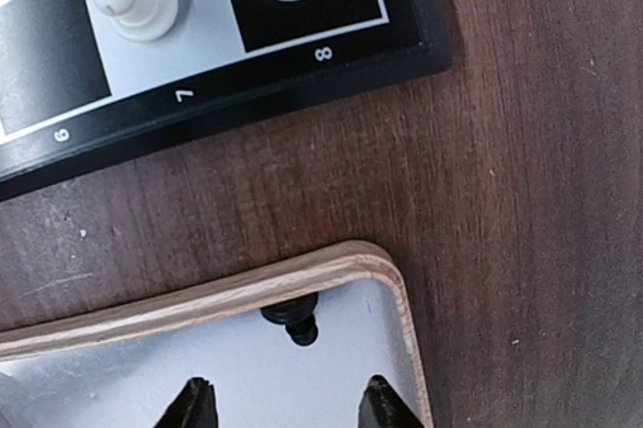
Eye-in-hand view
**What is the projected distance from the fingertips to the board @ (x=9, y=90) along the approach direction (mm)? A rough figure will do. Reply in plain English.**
Around 27 millimetres forward.

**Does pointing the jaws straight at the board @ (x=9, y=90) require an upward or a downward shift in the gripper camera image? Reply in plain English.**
Camera frame says up.

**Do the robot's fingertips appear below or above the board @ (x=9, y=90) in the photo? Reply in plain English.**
The robot's fingertips appear below the board @ (x=9, y=90) in the photo.

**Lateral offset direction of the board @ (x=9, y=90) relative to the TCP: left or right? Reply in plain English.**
Confirmed: left.

